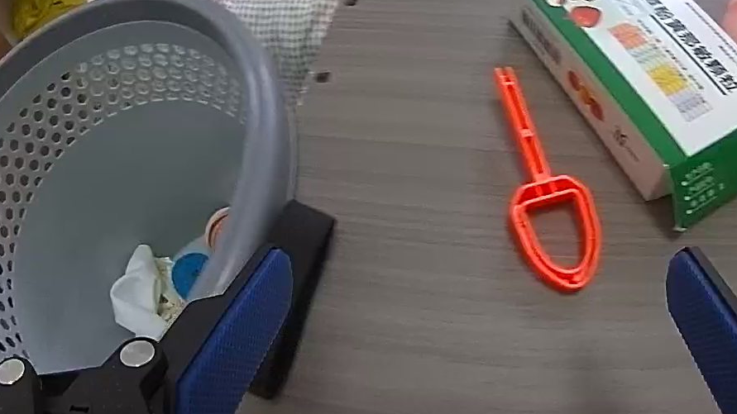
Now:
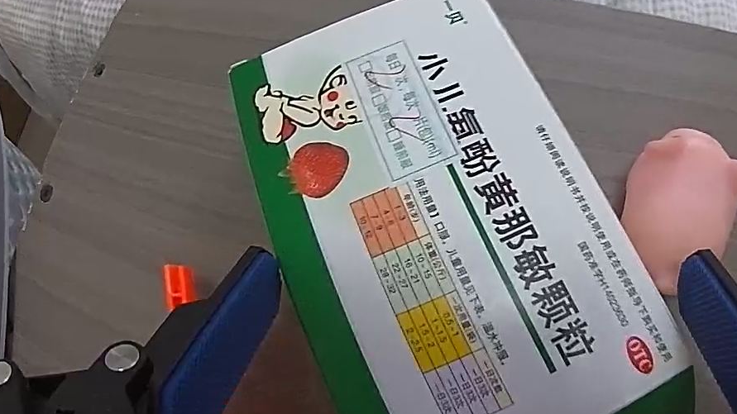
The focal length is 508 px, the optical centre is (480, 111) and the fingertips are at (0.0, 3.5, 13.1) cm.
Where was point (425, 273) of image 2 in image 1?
[655, 55]
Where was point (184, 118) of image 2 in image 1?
[444, 21]
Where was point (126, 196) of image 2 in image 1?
[412, 65]
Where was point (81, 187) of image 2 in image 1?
[356, 67]
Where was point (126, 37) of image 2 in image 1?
out of view
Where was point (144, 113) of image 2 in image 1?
[408, 21]
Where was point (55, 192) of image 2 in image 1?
[332, 74]
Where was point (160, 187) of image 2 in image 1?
[439, 57]
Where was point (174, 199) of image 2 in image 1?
[453, 61]
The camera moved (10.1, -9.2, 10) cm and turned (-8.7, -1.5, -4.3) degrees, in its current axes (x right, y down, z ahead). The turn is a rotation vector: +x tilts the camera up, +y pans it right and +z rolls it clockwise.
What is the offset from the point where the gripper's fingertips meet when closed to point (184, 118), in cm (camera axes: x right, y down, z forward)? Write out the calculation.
Same point in image 1: (444, 21)
Lens distortion: too large to triangulate
Estimated depth: about 16.0 cm
Right of the camera: about -10.6 cm
Down from the camera: about 0.3 cm
From the fingertips = (right, down, depth) - fingertips = (-10.6, 0.3, 16.0) - (0.0, 3.5, 13.1) = (-10.6, -3.2, 2.9) cm
Is that point where the fingertips would close? no
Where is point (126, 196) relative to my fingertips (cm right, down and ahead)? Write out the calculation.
Same point in image 1: (412, 65)
Lens distortion: too large to triangulate
Estimated depth: about 14.6 cm
Right of the camera: about -12.5 cm
Down from the camera: about 3.0 cm
From the fingertips = (right, down, depth) - fingertips = (-12.5, 3.0, 14.6) - (0.0, 3.5, 13.1) = (-12.5, -0.5, 1.5) cm
Is that point where the fingertips would close? no
